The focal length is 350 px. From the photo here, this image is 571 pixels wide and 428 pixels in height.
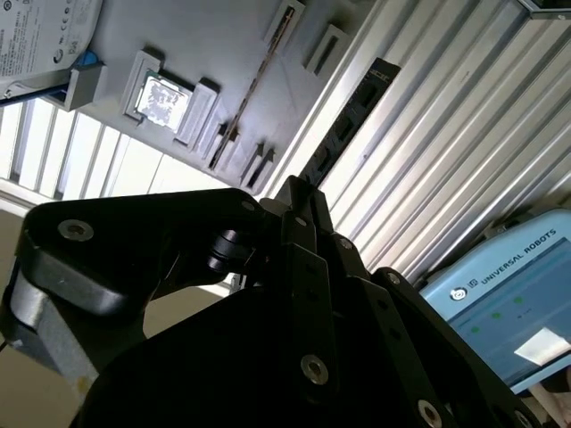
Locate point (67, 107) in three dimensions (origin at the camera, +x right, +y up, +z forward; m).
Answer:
(-0.156, 0.076, 0.251)

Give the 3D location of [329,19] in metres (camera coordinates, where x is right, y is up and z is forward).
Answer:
(0.033, 0.144, 0.260)

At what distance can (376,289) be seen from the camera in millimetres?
97

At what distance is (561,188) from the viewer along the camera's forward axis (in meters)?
0.338

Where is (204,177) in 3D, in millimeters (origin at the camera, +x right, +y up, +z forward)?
(-74, 33, 328)

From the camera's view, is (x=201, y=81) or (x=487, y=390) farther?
(x=201, y=81)

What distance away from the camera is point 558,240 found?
1.066ft

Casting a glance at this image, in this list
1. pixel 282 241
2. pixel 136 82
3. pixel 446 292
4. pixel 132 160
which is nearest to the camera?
pixel 282 241

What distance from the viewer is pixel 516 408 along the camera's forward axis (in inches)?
3.13

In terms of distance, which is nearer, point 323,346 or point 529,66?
point 323,346

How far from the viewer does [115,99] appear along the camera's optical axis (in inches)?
11.22

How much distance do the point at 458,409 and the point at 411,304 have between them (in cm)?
3.0

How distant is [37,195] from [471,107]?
1.333 ft

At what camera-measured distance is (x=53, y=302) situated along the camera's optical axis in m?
0.068

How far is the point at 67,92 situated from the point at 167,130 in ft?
0.244

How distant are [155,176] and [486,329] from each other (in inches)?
15.22

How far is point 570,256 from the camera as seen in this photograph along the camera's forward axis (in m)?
0.338

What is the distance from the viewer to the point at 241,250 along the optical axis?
0.342 ft

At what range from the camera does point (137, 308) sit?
70 millimetres

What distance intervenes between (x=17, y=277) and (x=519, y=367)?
1.699 feet

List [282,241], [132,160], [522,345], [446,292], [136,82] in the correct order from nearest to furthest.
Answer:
[282,241] → [136,82] → [132,160] → [446,292] → [522,345]

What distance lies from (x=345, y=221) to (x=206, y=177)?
0.467 feet

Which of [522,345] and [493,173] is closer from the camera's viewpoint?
[493,173]
